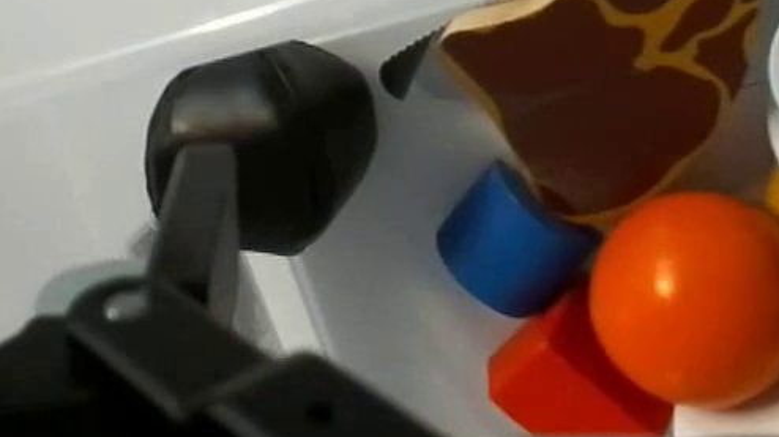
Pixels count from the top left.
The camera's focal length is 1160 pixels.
Q1. If the robot exchanged the positions of the red faceted block at (565, 382) and the small round orange ball at (700, 298), would the small round orange ball at (700, 298) appear on the right or left of the red faceted block at (565, 382)?
A. right
B. left
A1. B. left

Q2. Turn this photo 90° to the right: does the short blue cylinder at (505, 243) end up above or below the small round orange ball at (700, 298)?
A. below
B. above
A2. B. above

